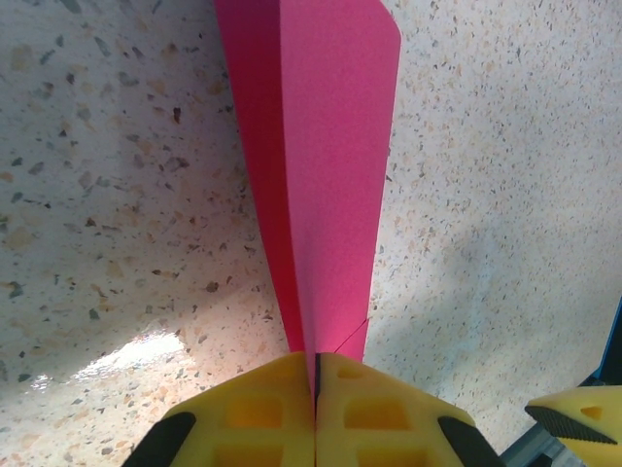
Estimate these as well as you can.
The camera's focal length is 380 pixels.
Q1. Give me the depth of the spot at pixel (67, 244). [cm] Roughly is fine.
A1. 9 centimeters.

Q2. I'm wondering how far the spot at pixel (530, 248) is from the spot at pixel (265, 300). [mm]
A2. 205 millimeters.

